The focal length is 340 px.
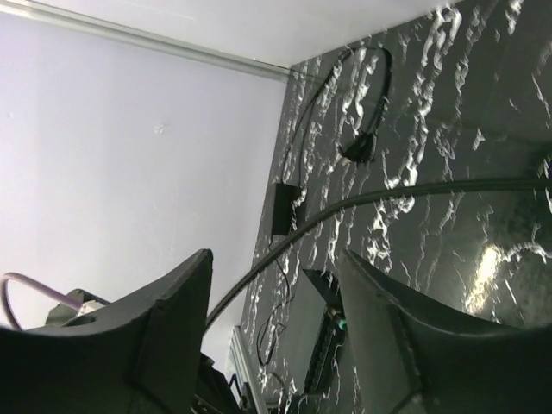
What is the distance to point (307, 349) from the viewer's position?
1.611ft

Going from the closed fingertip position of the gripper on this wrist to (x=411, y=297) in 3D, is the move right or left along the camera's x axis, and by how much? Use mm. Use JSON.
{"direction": "right", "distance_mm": 37}

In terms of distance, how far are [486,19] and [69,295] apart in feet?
1.594

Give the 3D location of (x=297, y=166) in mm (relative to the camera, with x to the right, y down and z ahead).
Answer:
(36, -91, 687)

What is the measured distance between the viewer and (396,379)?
0.074 metres

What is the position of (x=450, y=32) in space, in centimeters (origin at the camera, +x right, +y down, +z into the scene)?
(17.1, -17.8, 33.3)

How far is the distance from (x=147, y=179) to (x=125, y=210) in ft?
0.310

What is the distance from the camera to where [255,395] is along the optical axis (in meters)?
0.750

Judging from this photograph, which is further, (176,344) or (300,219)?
(300,219)

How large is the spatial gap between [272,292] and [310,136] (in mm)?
343

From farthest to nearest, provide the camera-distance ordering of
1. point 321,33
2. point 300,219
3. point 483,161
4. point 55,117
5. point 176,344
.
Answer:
1. point 55,117
2. point 300,219
3. point 321,33
4. point 483,161
5. point 176,344

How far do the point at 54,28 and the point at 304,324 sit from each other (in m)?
0.768

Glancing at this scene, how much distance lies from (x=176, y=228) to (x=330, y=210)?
502mm

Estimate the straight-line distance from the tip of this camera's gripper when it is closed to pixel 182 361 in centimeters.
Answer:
6.3

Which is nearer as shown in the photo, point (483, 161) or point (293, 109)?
point (483, 161)

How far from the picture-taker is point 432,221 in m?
0.327

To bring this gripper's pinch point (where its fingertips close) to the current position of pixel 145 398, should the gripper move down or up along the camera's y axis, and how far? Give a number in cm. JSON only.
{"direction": "down", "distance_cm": 2.1}

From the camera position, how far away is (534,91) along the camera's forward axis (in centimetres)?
24.8

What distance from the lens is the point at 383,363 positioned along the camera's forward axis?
8.3 cm

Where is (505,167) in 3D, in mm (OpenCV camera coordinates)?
(177, -34, 262)

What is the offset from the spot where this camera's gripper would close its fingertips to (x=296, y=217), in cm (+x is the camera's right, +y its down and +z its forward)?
(3.5, -0.6, 51.0)

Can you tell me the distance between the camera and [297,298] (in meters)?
0.545

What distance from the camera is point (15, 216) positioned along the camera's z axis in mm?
766

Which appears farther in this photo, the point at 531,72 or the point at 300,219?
the point at 300,219

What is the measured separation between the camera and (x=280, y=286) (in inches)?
27.23

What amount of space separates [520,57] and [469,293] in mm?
192

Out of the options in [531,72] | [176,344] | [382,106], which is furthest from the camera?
[382,106]
